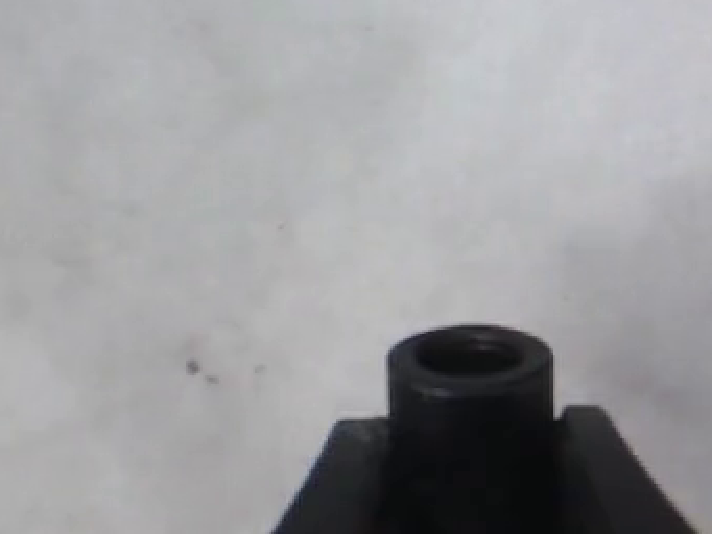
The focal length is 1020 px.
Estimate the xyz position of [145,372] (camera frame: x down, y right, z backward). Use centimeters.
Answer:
(2.1, -4.2, -21.5)

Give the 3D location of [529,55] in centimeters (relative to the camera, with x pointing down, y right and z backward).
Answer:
(-3.6, 3.0, -17.2)

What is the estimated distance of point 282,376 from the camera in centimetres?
20.4

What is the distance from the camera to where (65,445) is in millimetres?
226

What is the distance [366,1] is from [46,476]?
0.123 meters

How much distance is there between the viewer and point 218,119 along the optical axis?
7.74 inches

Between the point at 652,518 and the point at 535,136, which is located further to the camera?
the point at 535,136

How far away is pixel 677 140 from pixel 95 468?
136mm

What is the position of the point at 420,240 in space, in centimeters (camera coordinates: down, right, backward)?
(-0.5, 1.2, -18.8)

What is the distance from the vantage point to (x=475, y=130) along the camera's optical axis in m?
0.179

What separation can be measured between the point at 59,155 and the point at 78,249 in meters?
0.019

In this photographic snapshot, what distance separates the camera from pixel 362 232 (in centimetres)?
19.2

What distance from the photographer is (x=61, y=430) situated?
22.6 centimetres

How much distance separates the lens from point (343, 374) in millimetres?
199

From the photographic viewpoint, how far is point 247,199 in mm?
199

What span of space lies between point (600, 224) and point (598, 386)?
2.9 cm

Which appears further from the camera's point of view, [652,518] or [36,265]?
[36,265]

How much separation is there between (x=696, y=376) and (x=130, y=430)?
0.114 meters

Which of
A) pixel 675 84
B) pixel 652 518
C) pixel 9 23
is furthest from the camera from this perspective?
pixel 9 23

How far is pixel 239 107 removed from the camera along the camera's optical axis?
0.194m

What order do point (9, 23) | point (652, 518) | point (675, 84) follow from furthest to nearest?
point (9, 23) → point (675, 84) → point (652, 518)

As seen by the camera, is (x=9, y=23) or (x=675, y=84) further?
(x=9, y=23)

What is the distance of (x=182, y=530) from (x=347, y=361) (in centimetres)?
5.3
